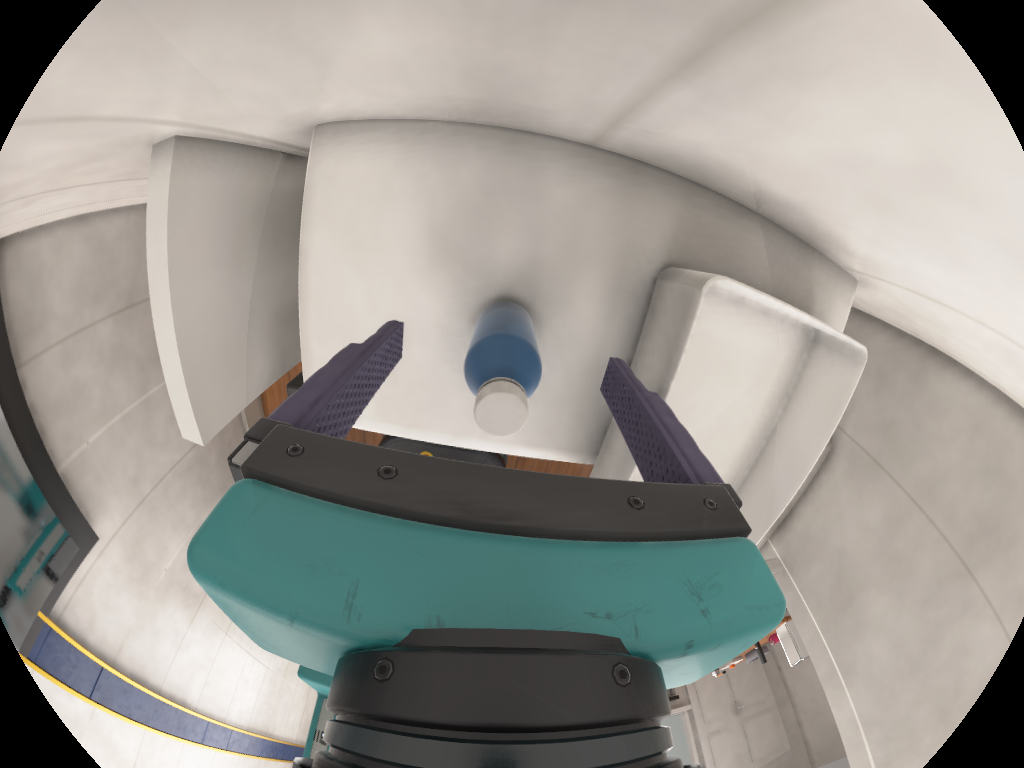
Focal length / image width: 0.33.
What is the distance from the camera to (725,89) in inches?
2.81

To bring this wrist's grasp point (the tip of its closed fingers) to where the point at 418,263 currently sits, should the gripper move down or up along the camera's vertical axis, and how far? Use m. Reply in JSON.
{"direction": "up", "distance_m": 0.074}

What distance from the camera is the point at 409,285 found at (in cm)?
24.6

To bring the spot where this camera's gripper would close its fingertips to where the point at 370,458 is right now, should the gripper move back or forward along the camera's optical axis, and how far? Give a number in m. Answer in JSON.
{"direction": "back", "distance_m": 0.135}

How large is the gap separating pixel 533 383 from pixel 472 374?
0.032 m

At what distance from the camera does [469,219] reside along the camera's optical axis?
22.5cm

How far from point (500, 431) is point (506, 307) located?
11.1cm

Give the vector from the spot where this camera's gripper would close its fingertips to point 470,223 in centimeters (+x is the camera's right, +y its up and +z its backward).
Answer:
(-2.6, 10.0, -1.9)

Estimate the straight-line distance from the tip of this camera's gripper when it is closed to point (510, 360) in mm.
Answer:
41

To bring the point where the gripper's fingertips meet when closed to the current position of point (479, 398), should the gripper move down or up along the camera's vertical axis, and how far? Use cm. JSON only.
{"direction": "down", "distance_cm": 2.3}

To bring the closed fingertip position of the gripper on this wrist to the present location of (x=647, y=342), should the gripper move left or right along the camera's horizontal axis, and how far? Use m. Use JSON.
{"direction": "right", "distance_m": 0.107}

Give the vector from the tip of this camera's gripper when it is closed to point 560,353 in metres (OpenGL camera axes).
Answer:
(0.043, 0.008, -0.065)

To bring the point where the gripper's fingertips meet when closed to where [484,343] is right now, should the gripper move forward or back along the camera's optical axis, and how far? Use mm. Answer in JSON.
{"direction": "back", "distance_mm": 32}

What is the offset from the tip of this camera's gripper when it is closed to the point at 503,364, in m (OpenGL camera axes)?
(0.000, -0.008, 0.043)

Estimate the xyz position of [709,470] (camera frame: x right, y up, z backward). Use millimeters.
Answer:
(74, -33, -110)

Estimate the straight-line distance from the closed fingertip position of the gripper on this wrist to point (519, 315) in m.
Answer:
0.033

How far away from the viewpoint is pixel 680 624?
0.147 ft

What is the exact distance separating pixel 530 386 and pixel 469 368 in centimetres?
3.3

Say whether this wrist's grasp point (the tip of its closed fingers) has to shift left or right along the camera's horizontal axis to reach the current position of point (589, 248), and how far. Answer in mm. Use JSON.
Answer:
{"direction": "right", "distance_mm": 62}

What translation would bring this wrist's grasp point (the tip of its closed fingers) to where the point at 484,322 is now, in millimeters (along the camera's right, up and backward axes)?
(-13, 21, -3)
